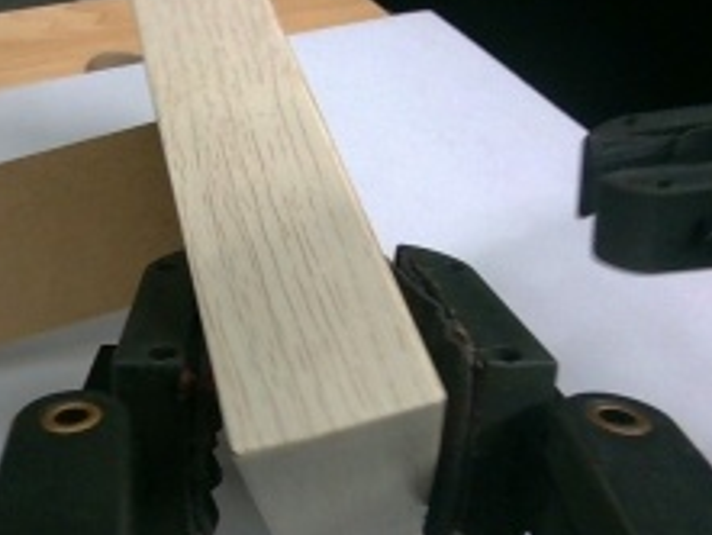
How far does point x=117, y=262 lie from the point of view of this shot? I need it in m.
0.223m.

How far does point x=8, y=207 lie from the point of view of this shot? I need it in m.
0.218m.

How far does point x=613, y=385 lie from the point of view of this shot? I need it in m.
0.352m.

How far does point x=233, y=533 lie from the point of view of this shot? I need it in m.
0.238m.

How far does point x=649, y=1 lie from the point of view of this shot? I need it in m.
1.093m.

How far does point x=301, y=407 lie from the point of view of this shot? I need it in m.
0.071m.

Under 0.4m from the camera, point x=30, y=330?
Yes.

